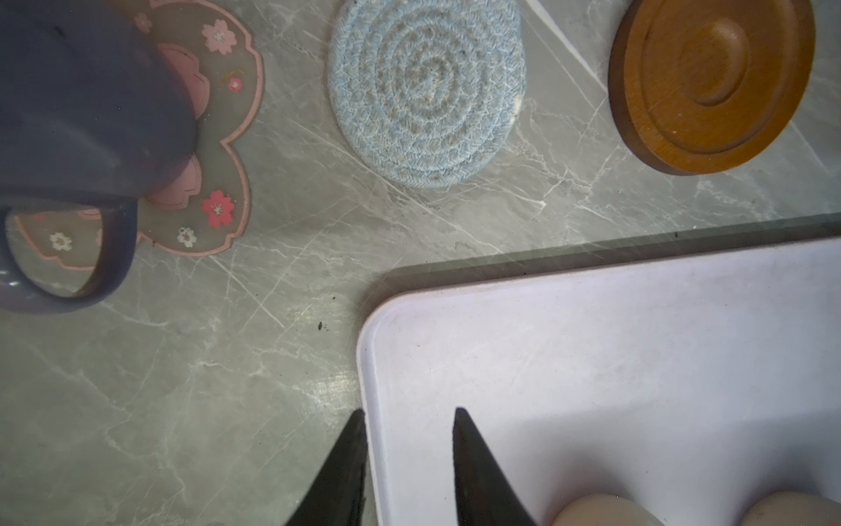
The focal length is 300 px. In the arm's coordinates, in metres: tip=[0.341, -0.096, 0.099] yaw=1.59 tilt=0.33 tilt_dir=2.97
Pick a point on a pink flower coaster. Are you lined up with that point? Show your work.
Pink flower coaster: pixel (218, 182)
Where the gripper would land: (398, 328)
Error right in the picture ≈ -0.095 m
Error up in the picture ≈ 0.080 m
Picture right, in the arm's axes = (cos(yaw), sin(yaw)) = (cos(1.59), sin(1.59)) = (-0.019, 1.000)
Picture up, in the arm's axes = (-sin(yaw), cos(yaw)) = (-1.000, -0.019)
Move = error right × picture right + error up × picture up = -0.095 × (-0.019, 1.000) + 0.080 × (-1.000, -0.019) = (-0.078, -0.097) m
Goal = tip + move = (0.341, -0.096) + (-0.078, -0.097) = (0.263, -0.193) m
Distance to move = √((-0.078)² + (-0.097)²) = 0.124 m
Lined up (within 0.02 m)? 0.124 ≥ 0.02, so no
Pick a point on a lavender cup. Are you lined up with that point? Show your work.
Lavender cup: pixel (82, 104)
Where the gripper would land: (398, 328)
Error right in the picture ≈ -0.099 m
Error up in the picture ≈ 0.095 m
Picture right, in the arm's axes = (cos(yaw), sin(yaw)) = (cos(1.59), sin(1.59)) = (-0.019, 1.000)
Picture up, in the arm's axes = (-sin(yaw), cos(yaw)) = (-1.000, -0.019)
Move = error right × picture right + error up × picture up = -0.099 × (-0.019, 1.000) + 0.095 × (-1.000, -0.019) = (-0.093, -0.101) m
Goal = tip + move = (0.341, -0.096) + (-0.093, -0.101) = (0.248, -0.197) m
Distance to move = √((-0.093)² + (-0.101)²) = 0.137 m
Lined up (within 0.02 m)? 0.137 ≥ 0.02, so no
